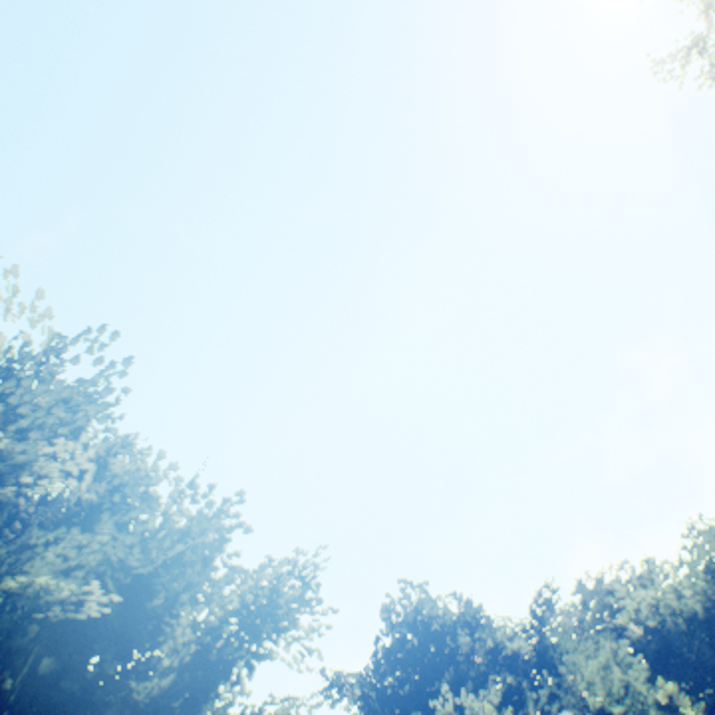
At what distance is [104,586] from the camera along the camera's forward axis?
26731 millimetres

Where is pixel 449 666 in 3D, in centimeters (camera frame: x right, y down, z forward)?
(684, 2286, 4675)

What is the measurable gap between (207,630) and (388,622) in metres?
24.4

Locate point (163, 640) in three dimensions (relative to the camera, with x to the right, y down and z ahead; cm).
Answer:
(-889, 1300, 2915)

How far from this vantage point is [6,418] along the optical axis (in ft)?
78.6

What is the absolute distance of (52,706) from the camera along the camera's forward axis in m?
26.0

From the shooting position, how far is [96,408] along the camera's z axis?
25.1 m

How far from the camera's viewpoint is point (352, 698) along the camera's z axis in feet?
147

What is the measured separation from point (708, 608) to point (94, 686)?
255 ft

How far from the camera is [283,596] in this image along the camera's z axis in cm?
3199

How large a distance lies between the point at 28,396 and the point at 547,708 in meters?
41.4

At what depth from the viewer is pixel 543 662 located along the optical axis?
49.6 meters

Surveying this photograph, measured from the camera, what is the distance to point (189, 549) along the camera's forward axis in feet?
105

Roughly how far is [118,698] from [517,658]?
107 ft

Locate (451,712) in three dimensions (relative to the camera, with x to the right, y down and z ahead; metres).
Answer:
(6.31, 23.71, 42.22)

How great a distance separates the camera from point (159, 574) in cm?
2871
